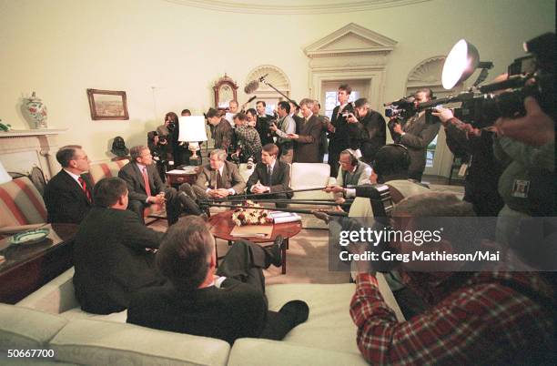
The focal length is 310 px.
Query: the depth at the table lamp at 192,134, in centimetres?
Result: Roughly 424.5 cm
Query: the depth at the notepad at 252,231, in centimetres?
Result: Roughly 263.7 cm
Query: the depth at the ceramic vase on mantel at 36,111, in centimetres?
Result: Roughly 388.1 cm
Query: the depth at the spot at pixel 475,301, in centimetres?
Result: Roughly 107.5 cm
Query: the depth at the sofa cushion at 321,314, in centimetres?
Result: Roughly 174.6 cm
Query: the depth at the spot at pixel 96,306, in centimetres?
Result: Roughly 183.7 cm
